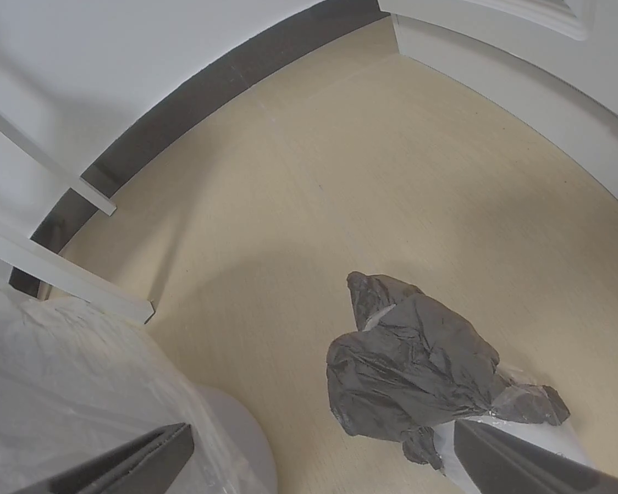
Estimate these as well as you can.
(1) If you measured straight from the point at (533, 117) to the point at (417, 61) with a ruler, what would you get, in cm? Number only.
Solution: 24.7
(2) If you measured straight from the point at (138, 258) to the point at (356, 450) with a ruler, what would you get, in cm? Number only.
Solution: 45.1
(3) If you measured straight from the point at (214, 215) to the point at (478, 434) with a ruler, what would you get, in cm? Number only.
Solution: 41.5
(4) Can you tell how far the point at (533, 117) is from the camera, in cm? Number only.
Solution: 27.1
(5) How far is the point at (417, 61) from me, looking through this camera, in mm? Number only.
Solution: 438
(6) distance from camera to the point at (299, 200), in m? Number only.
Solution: 0.360
